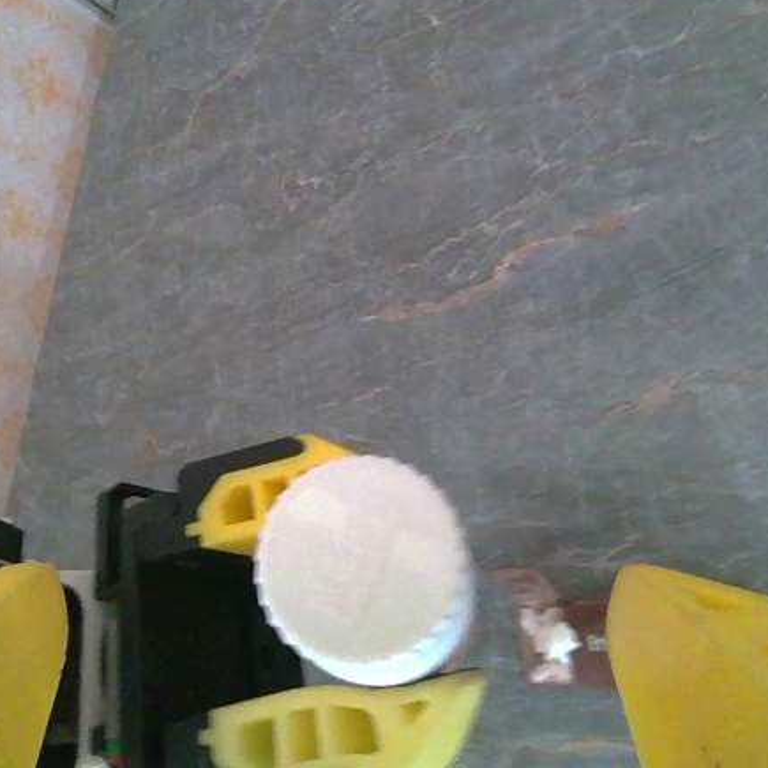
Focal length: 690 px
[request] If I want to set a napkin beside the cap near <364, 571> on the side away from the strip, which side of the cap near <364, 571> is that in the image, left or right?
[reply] left
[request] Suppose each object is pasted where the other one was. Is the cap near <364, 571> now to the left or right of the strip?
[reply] right
